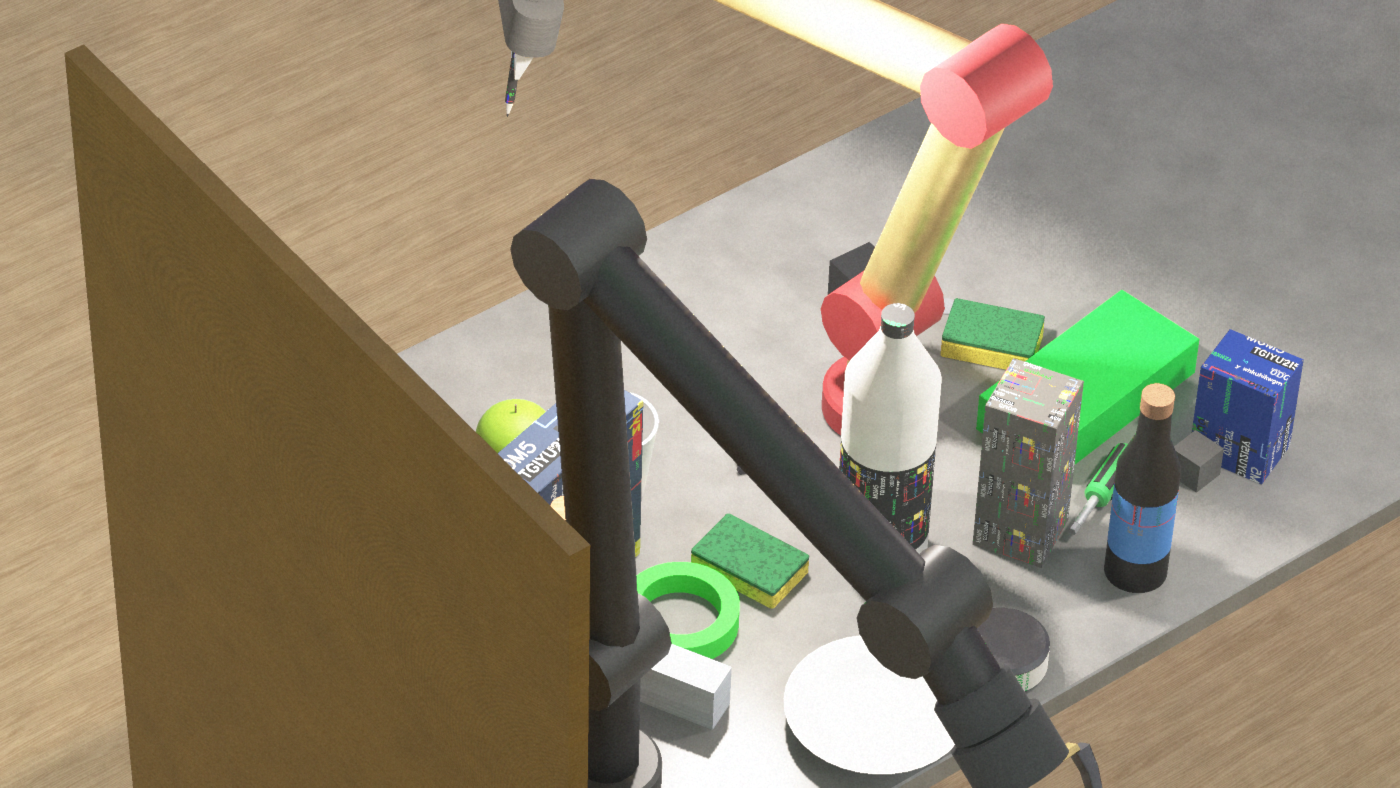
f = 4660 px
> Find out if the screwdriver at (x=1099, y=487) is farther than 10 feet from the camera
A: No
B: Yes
B
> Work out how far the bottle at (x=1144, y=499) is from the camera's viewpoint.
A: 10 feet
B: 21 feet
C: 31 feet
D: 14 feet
D
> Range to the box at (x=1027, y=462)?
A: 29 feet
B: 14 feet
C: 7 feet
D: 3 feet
B
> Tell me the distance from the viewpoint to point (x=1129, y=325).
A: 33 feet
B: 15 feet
B
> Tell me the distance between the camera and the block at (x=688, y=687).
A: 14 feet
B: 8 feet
A
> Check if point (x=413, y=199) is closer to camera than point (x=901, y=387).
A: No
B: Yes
A
